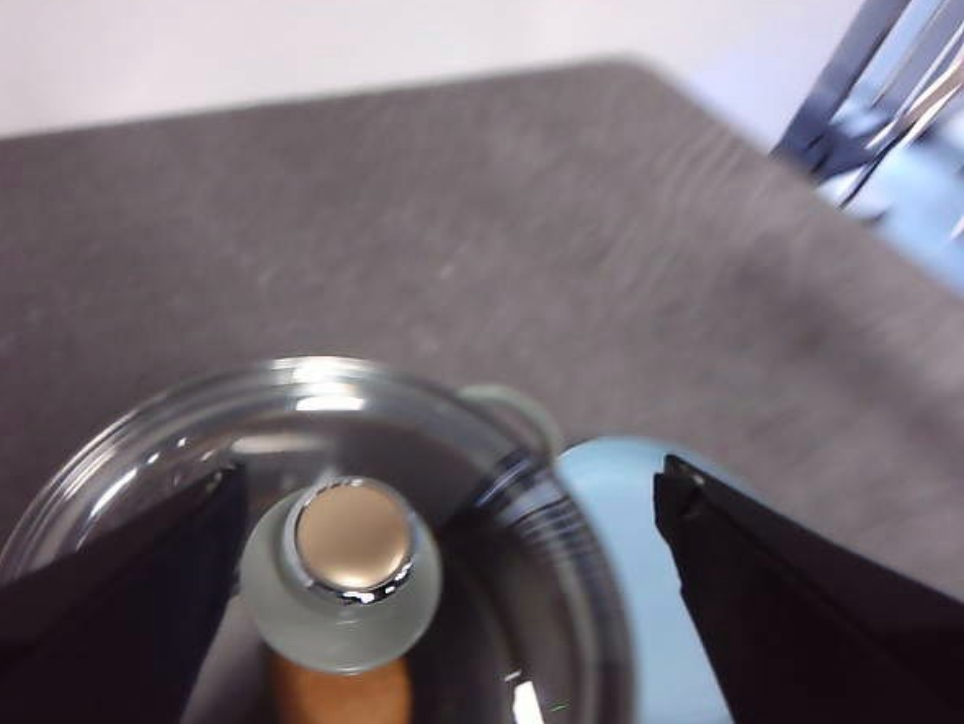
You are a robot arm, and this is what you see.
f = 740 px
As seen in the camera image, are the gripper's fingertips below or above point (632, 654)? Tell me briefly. The gripper's fingertips appear above point (632, 654) in the camera image.
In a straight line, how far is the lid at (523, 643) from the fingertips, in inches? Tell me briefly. 9.6 inches, roughly.
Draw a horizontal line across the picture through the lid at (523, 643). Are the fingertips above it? Yes.
